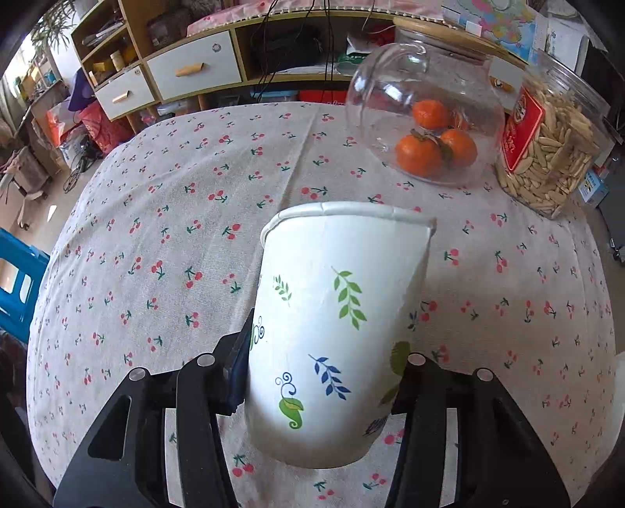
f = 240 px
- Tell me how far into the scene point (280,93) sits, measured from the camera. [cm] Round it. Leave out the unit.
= 67
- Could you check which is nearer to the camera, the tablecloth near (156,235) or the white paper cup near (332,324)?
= white paper cup
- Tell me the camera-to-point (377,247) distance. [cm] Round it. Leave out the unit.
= 6
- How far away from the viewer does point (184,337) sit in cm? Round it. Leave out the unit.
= 14
